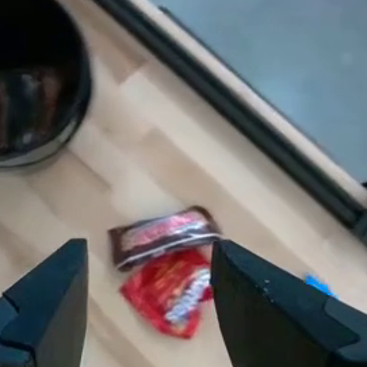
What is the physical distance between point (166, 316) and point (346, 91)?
1.244 m

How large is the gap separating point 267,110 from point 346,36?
3.931 feet

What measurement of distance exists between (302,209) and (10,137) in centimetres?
28.0

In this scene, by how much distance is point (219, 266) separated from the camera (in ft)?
0.328

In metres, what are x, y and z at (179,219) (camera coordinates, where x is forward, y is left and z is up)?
(0.396, 0.005, -0.032)

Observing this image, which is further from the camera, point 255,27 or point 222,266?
point 255,27

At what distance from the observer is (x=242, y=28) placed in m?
1.440

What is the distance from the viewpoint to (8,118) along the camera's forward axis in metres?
0.383

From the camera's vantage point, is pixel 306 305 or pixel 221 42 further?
pixel 221 42

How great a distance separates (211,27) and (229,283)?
1.427 meters

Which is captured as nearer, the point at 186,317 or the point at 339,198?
the point at 186,317

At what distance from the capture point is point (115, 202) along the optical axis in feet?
1.347

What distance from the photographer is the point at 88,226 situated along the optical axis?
40.1 cm

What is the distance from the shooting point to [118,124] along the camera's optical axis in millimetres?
428

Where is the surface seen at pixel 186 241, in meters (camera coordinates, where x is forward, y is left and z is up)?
(0.386, -0.001, -0.050)

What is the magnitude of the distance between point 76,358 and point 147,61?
39.5 cm

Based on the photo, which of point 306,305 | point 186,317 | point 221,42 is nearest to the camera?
point 306,305

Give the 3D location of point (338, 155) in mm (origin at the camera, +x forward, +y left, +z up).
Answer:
(1388, -451, 84)

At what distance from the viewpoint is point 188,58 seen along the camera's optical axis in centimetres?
44.3

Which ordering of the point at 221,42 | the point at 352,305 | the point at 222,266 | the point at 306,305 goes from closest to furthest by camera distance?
the point at 306,305
the point at 222,266
the point at 352,305
the point at 221,42

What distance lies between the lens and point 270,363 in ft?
0.256

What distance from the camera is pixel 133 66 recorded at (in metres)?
0.444

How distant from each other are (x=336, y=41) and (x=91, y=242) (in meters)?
1.324
